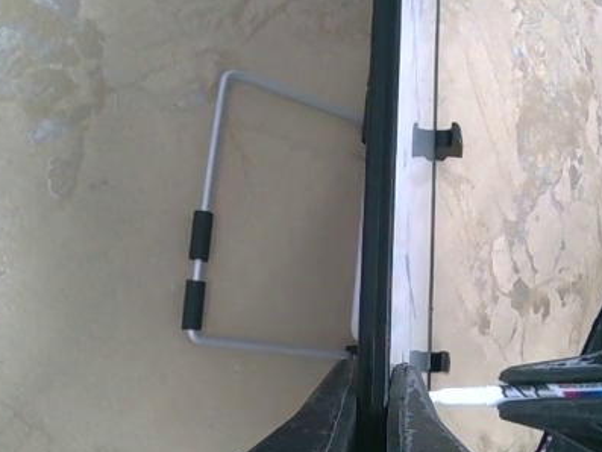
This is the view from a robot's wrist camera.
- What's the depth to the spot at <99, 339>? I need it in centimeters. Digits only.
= 33.6
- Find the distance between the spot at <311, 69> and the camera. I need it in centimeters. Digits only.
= 41.7
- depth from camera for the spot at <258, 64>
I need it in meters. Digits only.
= 0.399
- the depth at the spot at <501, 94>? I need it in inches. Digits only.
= 19.7
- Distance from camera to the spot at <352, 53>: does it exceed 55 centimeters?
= no
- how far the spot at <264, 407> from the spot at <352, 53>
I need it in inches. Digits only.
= 9.1
